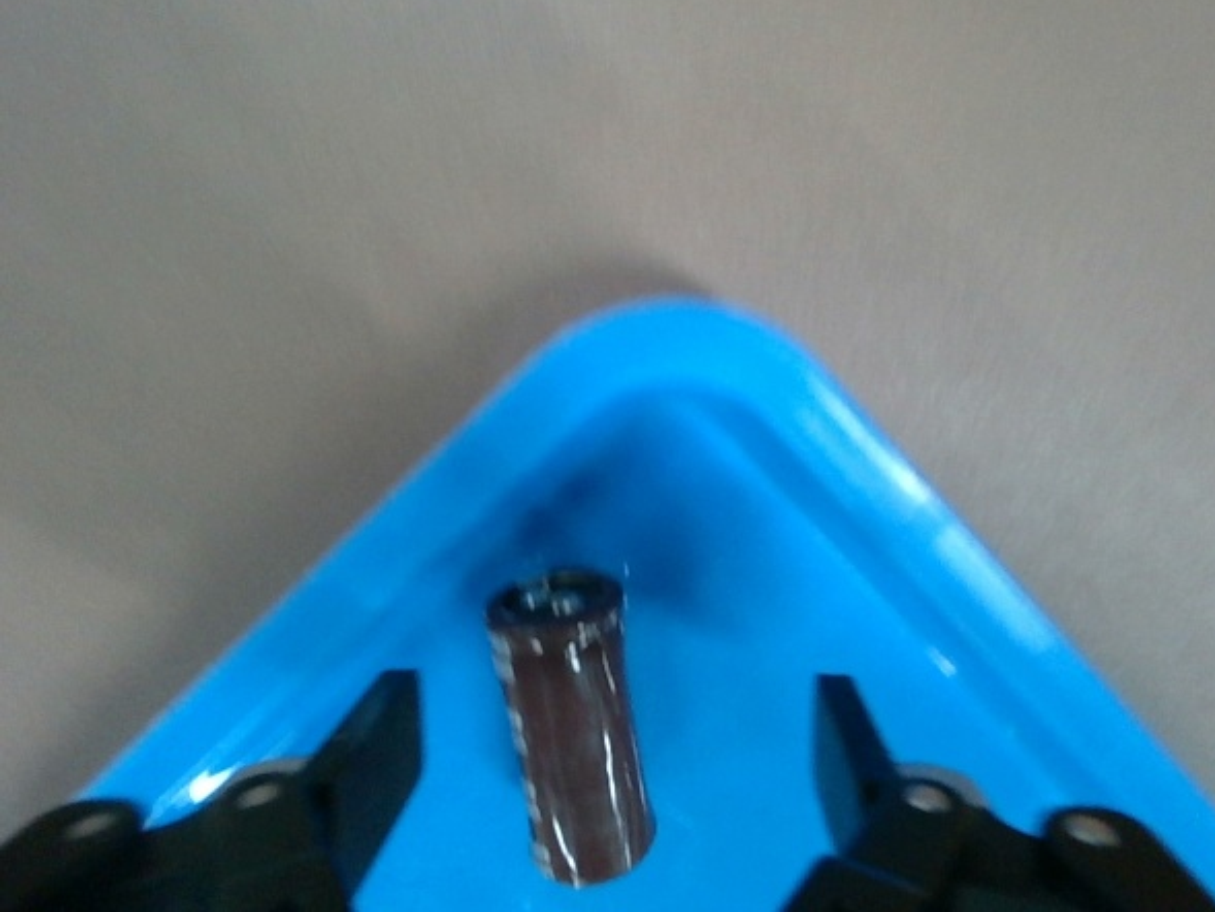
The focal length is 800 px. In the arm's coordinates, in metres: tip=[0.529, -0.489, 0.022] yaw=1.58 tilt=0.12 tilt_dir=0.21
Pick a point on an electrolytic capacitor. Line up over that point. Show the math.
Electrolytic capacitor: pixel (568, 727)
Where the gripper would land: (616, 727)
Error right in the picture ≈ -0.009 m
Error up in the picture ≈ 0.003 m
Picture right, in the arm's axes = (cos(yaw), sin(yaw)) = (cos(1.58), sin(1.58)) = (-0.009, 1.000)
Picture up, in the arm's axes = (-sin(yaw), cos(yaw)) = (-1.000, -0.009)
Move = error right × picture right + error up × picture up = -0.009 × (-0.009, 1.000) + 0.003 × (-1.000, -0.009) = (-0.003, -0.009) m
Goal = tip + move = (0.529, -0.489) + (-0.003, -0.009) = (0.526, -0.498) m
Length of the move = √((-0.003)² + (-0.009)²) = 0.009 m
Already lined up (within 0.02 m)? 0.009 < 0.02, so yes
